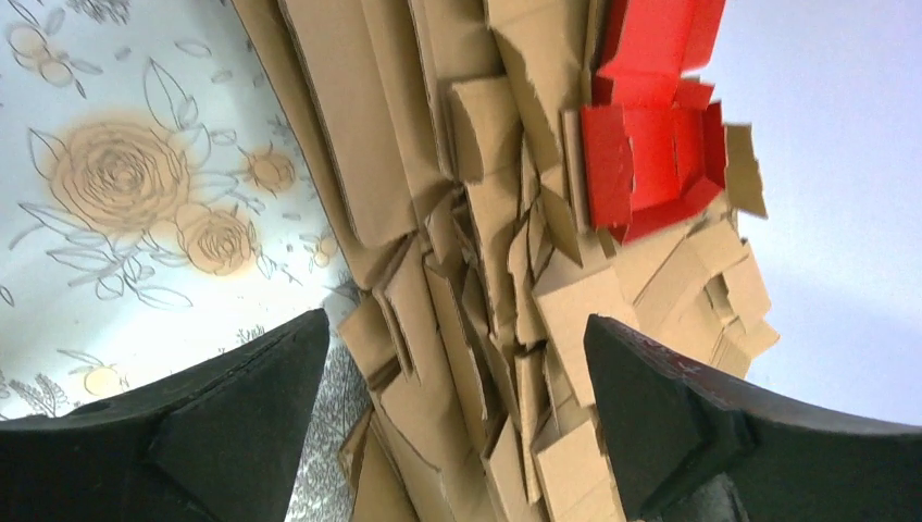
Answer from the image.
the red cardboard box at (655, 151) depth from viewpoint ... 37.4 cm
